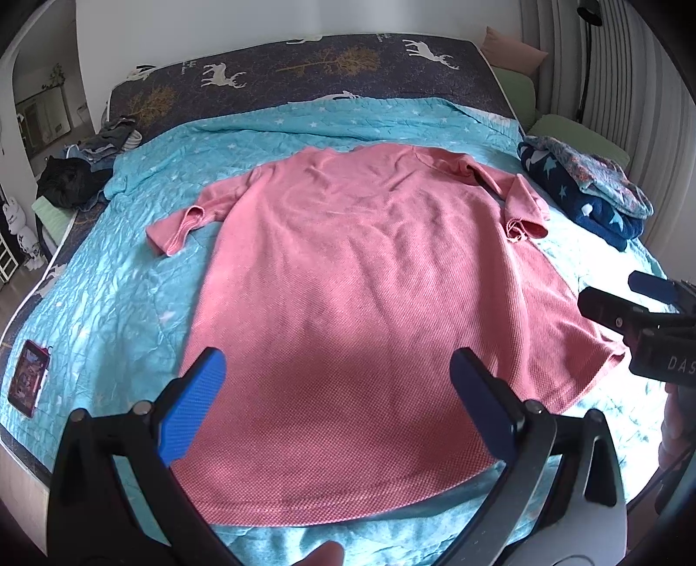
In this photo, of the point at column 502, row 357 and the point at column 183, row 467, the one closer to the camera is the point at column 183, row 467.
Between the point at column 415, row 75 and the point at column 525, row 196, the nearer to the camera turns out to be the point at column 525, row 196.
Seen from the camera, the point at column 418, row 351 lies at a depth of 0.173 m.
Looking through the camera, the point at column 267, row 216 is about 0.327 m away.
The point at column 546, row 200 lies at roughly 0.366 m from the camera.
Straight-line distance, the point at column 502, row 357 to the point at column 267, row 216: 0.297 m.
